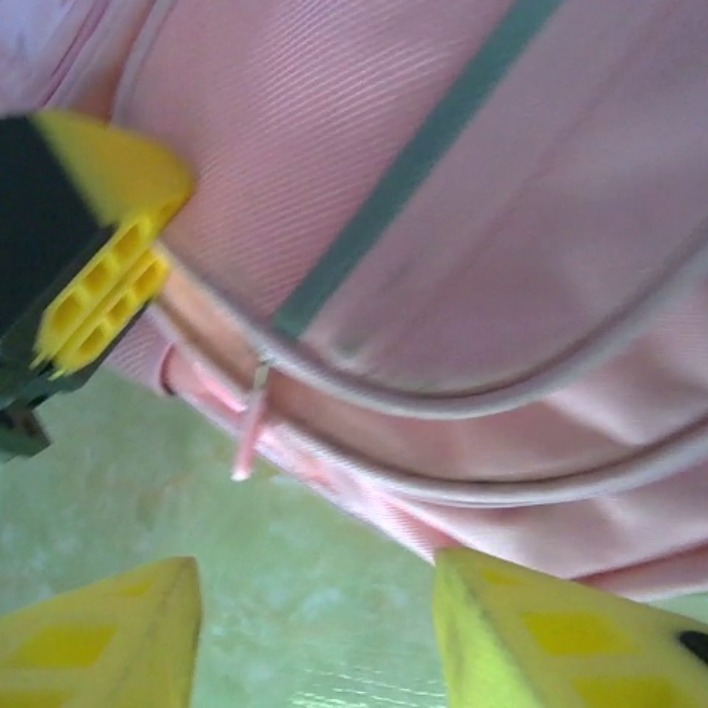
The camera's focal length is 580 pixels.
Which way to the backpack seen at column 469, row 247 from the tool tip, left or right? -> Right, no doubt.
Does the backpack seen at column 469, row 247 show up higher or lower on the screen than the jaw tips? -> In the 2D image, the backpack seen at column 469, row 247 appears higher than the jaw tips.
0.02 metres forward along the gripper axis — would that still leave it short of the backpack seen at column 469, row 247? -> yes
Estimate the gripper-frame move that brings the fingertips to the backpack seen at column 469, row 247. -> Move the gripper 0.034 metres right, 0.042 metres up and 0.052 metres forward.
